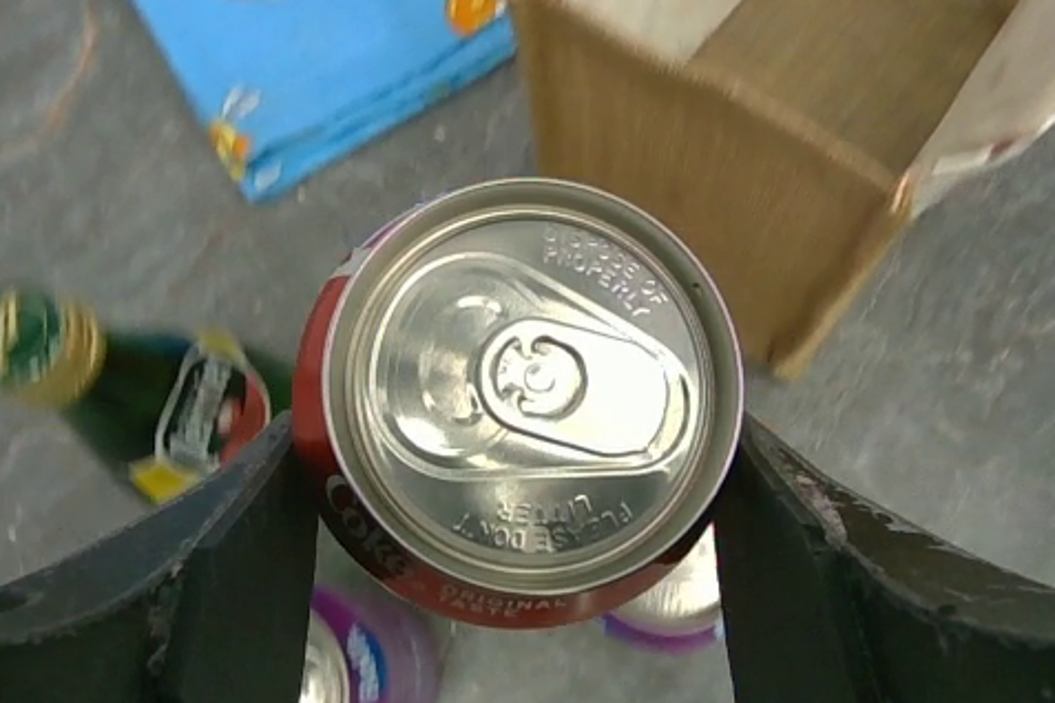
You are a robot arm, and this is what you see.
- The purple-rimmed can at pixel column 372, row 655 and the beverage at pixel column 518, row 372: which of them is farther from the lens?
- the purple-rimmed can
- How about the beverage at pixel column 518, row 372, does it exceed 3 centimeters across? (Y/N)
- Y
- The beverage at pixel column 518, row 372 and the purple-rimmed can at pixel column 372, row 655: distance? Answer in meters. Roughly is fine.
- I get 0.17 meters.
